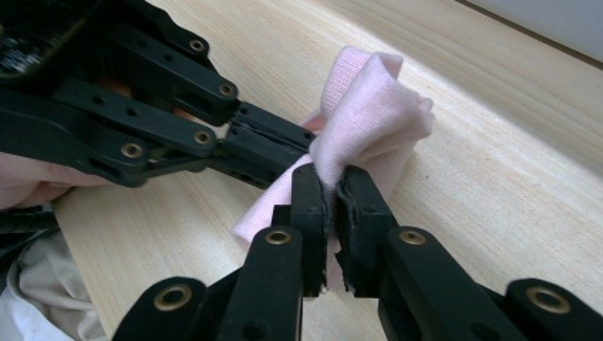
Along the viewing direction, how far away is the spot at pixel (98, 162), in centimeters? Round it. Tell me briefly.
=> The z-distance from the camera to the spot at pixel (98, 162) is 10 cm.
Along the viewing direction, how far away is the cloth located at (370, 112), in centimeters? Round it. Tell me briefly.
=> The z-distance from the camera to the cloth located at (370, 112) is 8 cm.
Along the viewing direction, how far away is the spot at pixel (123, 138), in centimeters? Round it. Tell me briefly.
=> The z-distance from the camera to the spot at pixel (123, 138) is 10 cm.
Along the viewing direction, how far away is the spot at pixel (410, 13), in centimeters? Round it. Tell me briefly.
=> The z-distance from the camera to the spot at pixel (410, 13) is 17 cm.
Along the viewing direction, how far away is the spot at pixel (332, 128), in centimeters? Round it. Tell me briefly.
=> The z-distance from the camera to the spot at pixel (332, 128) is 9 cm.
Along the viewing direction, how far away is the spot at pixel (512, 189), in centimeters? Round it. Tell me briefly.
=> The z-distance from the camera to the spot at pixel (512, 189) is 13 cm.
